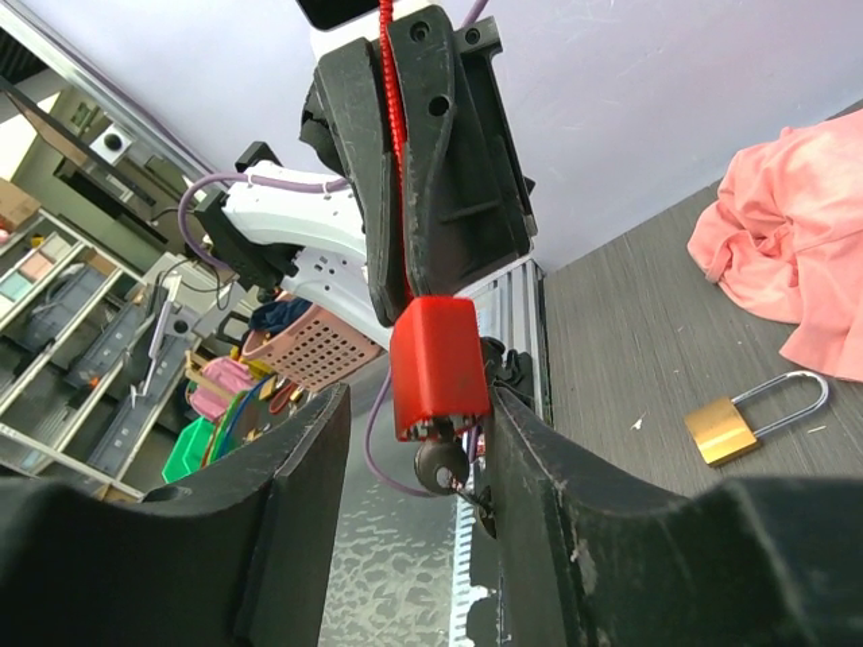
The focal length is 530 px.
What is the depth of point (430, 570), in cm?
61.7
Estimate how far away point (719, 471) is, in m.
0.459
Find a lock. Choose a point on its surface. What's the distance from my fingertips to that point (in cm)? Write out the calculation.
Where the fingertips would meet: pixel (416, 393), depth ≈ 14.9 cm
Lock: pixel (723, 437), depth ≈ 45.9 cm
Forward = object depth - fingertip depth = 45.9 - 14.9 = 31.0 cm
Right of the fingertips ≈ 26.4 cm
Down from the fingertips ≈ 7.7 cm
Total distance = sqrt(forward^2 + right^2 + down^2) = sqrt(31.0^2 + 26.4^2 + 7.7^2) = 41.4 cm
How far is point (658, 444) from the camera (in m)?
0.518
